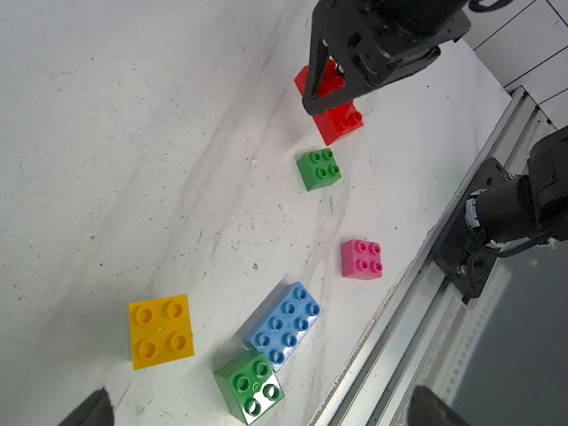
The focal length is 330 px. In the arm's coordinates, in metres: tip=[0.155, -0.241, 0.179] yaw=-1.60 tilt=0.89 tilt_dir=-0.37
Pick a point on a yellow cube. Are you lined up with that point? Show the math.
Yellow cube: at (161, 325)
Where the gripper would land if lowered straight down: (163, 368)
Error right in the picture ≈ -0.015 m
Error up in the picture ≈ 0.024 m
Picture right, in the arm's axes = (cos(yaw), sin(yaw)) = (cos(-1.60), sin(-1.60)) = (-0.029, -1.000)
Picture up, in the arm's axes = (-sin(yaw), cos(yaw)) = (1.000, -0.029)
Move = error right · picture right + error up · picture up = -0.015 · (-0.029, -1.000) + 0.024 · (1.000, -0.029) = (0.024, 0.014) m
Target = tip + move = (0.155, -0.241) + (0.024, 0.014) = (0.179, -0.227) m
Length of the move = √(0.024² + 0.014²) = 0.028 m
Lined up (within 0.02 m)? 0.028 ≥ 0.02, so no
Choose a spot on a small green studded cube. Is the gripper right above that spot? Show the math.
Small green studded cube: at (317, 164)
Where the gripper would land if lowered straight down: (163, 368)
Error right in the picture ≈ 0.128 m
Error up in the picture ≈ 0.167 m
Picture right, in the arm's axes = (cos(yaw), sin(yaw)) = (cos(-1.60), sin(-1.60)) = (-0.029, -1.000)
Picture up, in the arm's axes = (-sin(yaw), cos(yaw)) = (1.000, -0.029)
Move = error right · picture right + error up · picture up = 0.128 · (-0.029, -1.000) + 0.167 · (1.000, -0.029) = (0.163, -0.133) m
Target = tip + move = (0.155, -0.241) + (0.163, -0.133) = (0.318, -0.374) m
Length of the move = √(0.163² + (-0.133)²) = 0.210 m
Lined up (within 0.02 m)? 0.210 ≥ 0.02, so no
